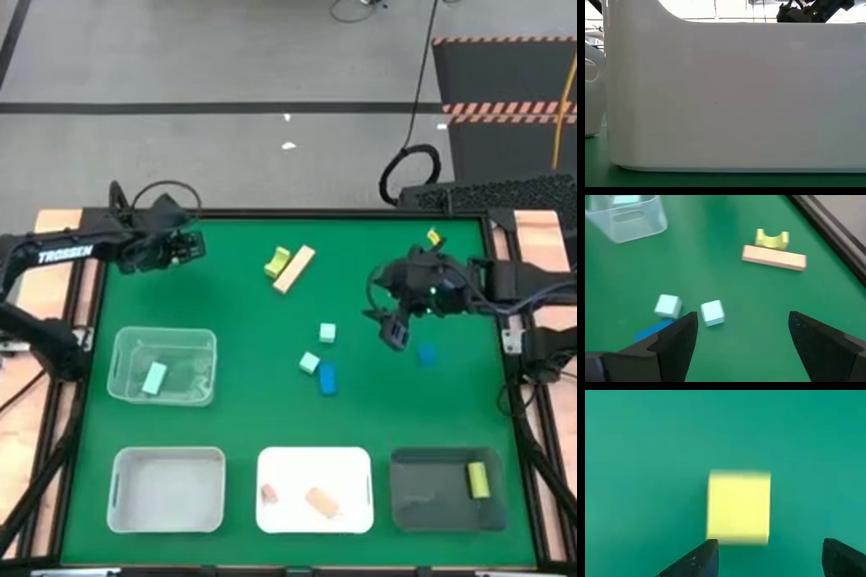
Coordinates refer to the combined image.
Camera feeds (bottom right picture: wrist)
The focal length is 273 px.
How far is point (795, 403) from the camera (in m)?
0.149
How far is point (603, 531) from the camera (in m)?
0.127
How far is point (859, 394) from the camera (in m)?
0.156
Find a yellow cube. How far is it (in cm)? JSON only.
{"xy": [739, 507], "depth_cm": 12.5}
